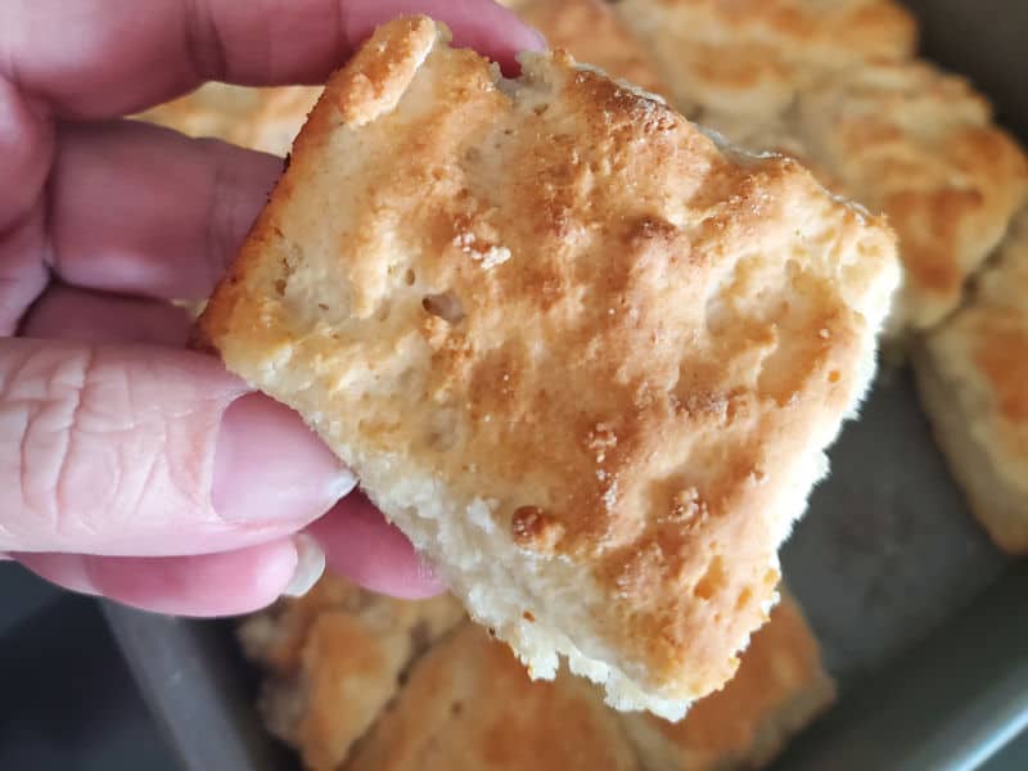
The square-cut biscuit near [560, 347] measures 5.1 cm across.
